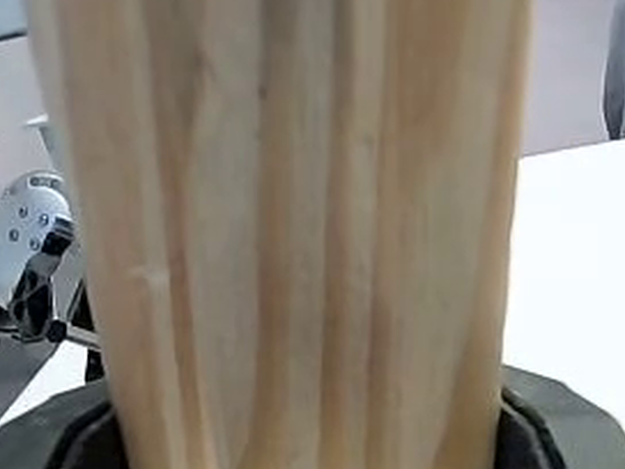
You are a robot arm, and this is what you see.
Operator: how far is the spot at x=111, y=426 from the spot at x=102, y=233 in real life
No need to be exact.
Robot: 2 cm
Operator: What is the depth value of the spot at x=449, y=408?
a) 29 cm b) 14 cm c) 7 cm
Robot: c) 7 cm
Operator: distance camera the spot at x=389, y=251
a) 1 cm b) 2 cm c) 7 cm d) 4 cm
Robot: c) 7 cm
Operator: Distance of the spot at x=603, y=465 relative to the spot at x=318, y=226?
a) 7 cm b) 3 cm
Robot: b) 3 cm
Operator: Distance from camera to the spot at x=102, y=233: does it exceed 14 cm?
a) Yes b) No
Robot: b) No
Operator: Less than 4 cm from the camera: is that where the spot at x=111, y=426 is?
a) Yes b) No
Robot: b) No
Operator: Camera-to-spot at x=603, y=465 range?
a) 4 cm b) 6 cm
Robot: b) 6 cm
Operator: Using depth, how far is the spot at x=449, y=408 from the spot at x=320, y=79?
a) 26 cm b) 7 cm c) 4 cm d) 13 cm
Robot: c) 4 cm
